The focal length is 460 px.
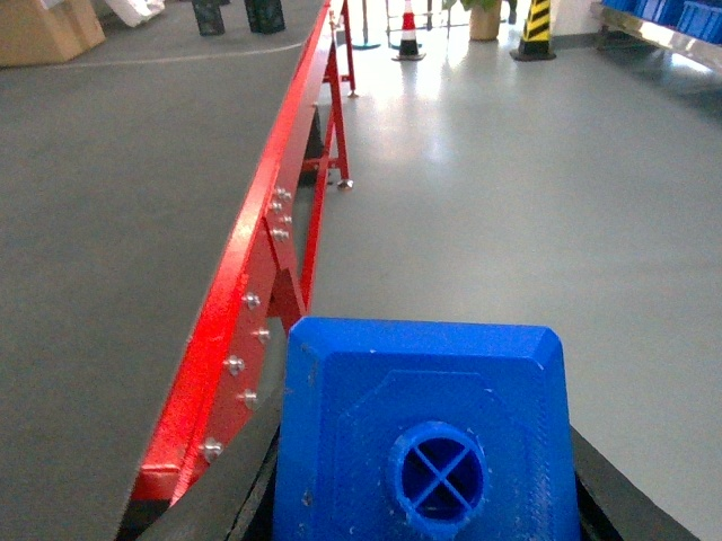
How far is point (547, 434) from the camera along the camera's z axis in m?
0.07

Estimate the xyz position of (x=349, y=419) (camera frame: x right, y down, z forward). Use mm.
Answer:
(-3, 19, 65)

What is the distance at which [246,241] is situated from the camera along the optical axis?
0.55 m

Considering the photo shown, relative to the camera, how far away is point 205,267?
52.4cm

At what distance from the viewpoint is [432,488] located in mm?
62

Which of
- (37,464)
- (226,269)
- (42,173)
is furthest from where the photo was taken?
(42,173)

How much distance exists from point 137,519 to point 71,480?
0.07 metres

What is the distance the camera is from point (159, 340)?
438mm

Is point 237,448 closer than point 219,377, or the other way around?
point 237,448

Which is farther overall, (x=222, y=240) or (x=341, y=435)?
(x=222, y=240)

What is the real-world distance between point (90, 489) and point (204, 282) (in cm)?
23.1

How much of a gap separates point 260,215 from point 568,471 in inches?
22.49

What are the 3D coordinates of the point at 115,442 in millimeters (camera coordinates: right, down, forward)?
(-199, 124, 357)

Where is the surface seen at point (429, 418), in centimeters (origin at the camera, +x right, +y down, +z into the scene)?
(0.9, 2.0, 6.6)

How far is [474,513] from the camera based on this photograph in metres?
0.06

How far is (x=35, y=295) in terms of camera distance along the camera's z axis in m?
0.51

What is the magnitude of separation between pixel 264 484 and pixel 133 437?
1.156 feet

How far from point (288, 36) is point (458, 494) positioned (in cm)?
158.7

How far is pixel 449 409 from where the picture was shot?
0.07m

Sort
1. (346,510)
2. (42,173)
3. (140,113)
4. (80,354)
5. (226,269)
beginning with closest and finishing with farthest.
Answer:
(346,510) → (80,354) → (226,269) → (42,173) → (140,113)

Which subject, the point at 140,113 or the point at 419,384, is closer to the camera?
the point at 419,384

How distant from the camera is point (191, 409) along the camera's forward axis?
369 mm

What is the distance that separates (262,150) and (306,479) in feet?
2.51
